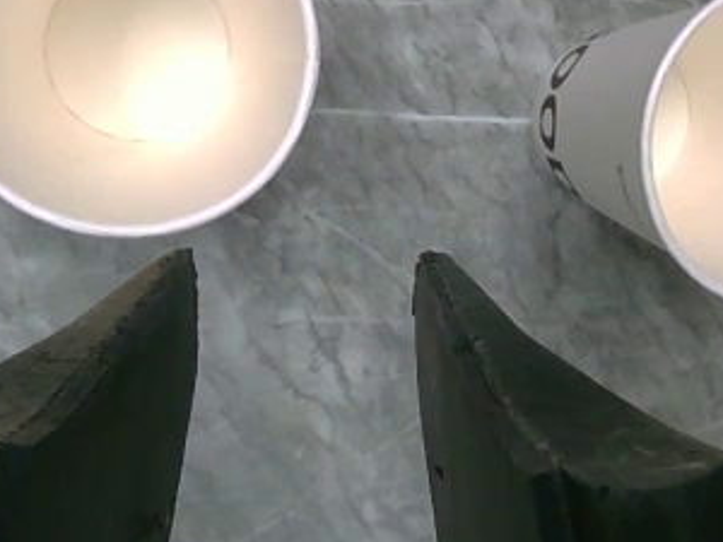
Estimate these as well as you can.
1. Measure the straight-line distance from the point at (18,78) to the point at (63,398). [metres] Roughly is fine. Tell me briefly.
~0.20 m
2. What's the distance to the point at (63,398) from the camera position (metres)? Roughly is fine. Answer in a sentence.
It's about 0.09 m away.
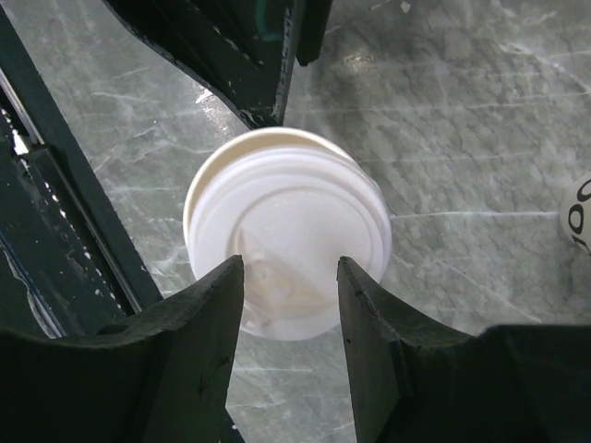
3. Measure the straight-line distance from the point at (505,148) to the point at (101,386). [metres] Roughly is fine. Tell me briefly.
~0.27 m
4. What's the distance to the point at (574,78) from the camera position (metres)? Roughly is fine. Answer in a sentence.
It's about 0.23 m away.
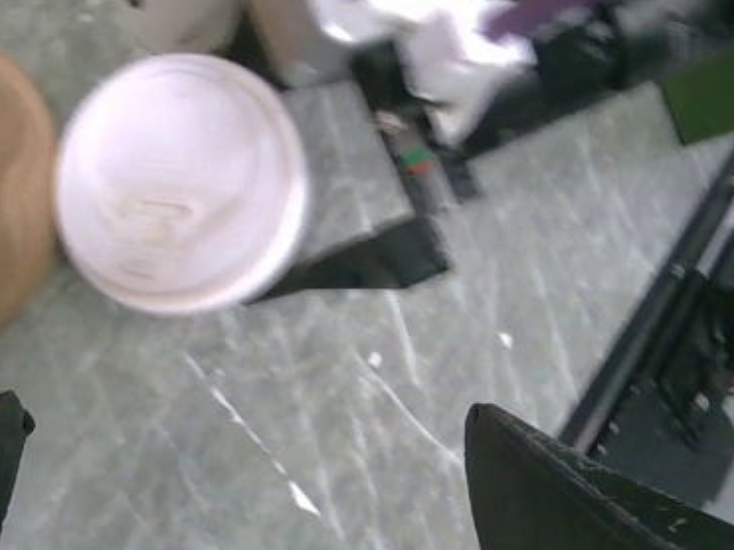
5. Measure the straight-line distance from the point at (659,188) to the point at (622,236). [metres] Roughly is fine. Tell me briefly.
~0.07 m
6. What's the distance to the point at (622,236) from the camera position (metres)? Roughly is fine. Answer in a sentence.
It's about 0.59 m away.
